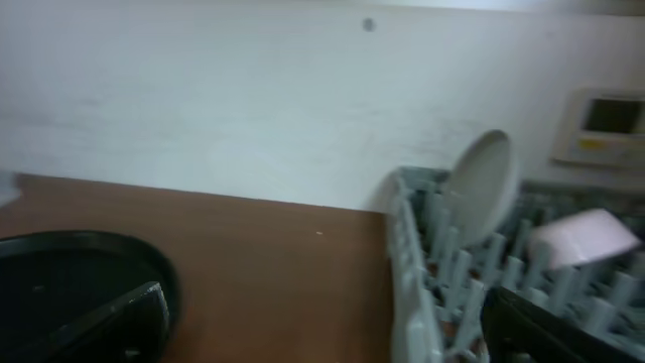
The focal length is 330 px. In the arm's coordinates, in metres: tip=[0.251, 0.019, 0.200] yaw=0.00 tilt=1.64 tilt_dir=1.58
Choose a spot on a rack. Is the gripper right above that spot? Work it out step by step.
Rack: at (423, 292)
Where the gripper would land: below the image
Offset right in the image ≈ 0.091 m
Offset up in the image ≈ 0.142 m
Image right, in the arm's axes = (cos(yaw), sin(yaw)) = (cos(0.00), sin(0.00)) = (1.000, 0.000)
Image up, in the arm's axes = (-sin(yaw), cos(yaw)) = (0.000, 1.000)
Move = offset right × image right + offset up × image up = 0.091 × (1.000, 0.000) + 0.142 × (0.000, 1.000) = (0.091, 0.142) m
Target = tip + move = (0.251, 0.019) + (0.091, 0.142) = (0.342, 0.161) m
Length of the move = √(0.091² + 0.142²) = 0.169 m
Lined up (within 0.02 m)? 0.169 ≥ 0.02, so no
